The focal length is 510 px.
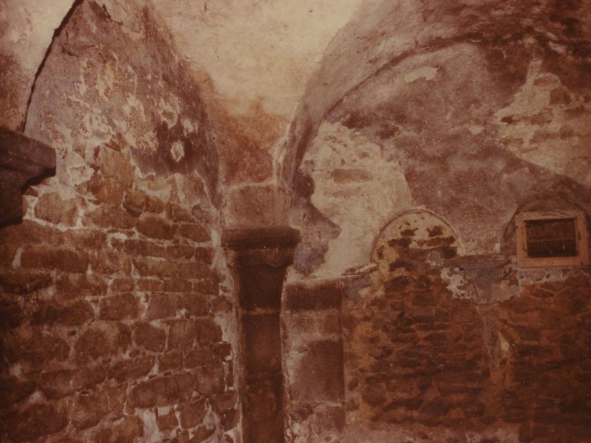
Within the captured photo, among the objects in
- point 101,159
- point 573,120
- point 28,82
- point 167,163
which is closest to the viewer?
point 28,82

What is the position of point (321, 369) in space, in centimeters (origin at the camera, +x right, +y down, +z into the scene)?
(19, 108, 372)

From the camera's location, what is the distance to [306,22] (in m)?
2.93

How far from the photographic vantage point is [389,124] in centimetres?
391

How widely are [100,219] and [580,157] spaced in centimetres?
317

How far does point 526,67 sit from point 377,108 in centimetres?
112

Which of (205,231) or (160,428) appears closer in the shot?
(160,428)

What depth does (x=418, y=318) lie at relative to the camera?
367 centimetres

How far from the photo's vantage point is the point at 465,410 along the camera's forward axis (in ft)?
11.5

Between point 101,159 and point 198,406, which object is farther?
point 198,406

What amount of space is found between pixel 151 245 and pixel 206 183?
0.69m

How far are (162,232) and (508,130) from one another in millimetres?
2576

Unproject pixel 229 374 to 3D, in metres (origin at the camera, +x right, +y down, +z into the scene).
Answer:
(-0.43, 0.99, 3.34)

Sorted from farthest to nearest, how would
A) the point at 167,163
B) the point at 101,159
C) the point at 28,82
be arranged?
the point at 167,163 > the point at 101,159 > the point at 28,82

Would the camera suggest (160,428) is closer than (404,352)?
Yes

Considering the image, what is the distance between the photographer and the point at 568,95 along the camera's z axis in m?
3.63

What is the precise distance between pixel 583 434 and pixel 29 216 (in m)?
3.47

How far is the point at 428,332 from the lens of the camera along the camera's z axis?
3639mm

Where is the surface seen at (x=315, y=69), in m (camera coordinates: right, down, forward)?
(0.12, -0.95, 3.17)

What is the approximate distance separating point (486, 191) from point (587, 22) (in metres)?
1.27

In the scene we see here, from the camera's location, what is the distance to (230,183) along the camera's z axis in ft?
11.3

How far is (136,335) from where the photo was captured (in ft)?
8.31

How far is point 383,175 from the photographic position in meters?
3.89
